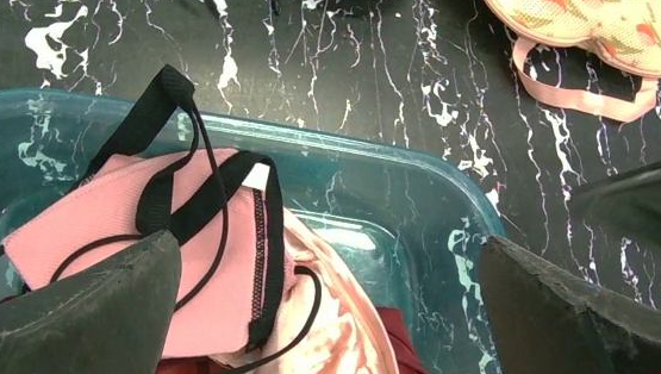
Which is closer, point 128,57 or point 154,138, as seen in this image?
point 154,138

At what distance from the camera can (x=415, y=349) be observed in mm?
373

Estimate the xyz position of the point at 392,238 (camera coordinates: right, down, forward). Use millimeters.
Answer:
(50, 42, 414)

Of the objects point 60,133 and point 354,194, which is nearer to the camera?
point 60,133

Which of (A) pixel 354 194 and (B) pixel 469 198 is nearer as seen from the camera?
(B) pixel 469 198

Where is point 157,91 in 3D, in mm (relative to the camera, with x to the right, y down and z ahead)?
(-91, -51, 272)

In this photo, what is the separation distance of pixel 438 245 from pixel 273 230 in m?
0.18

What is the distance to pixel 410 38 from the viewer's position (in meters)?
0.46

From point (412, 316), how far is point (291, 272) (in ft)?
0.47

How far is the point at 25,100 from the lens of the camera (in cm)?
26.5

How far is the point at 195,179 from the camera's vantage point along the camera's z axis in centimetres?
30.0

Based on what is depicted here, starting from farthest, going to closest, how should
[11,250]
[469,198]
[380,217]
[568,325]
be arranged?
[380,217]
[469,198]
[11,250]
[568,325]

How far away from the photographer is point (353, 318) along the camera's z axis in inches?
13.24

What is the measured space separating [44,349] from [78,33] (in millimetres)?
344

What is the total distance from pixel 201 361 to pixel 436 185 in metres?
0.19

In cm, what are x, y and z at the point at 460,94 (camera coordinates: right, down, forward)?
(11.9, -8.4, 46.9)

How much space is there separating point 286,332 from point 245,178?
3.61 inches

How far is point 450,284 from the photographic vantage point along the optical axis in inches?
16.66

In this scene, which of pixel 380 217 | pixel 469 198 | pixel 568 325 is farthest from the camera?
pixel 380 217

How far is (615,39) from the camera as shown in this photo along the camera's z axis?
19.44 inches

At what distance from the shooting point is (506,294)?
0.12m

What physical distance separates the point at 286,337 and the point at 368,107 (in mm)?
215

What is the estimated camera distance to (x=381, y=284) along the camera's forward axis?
401 mm
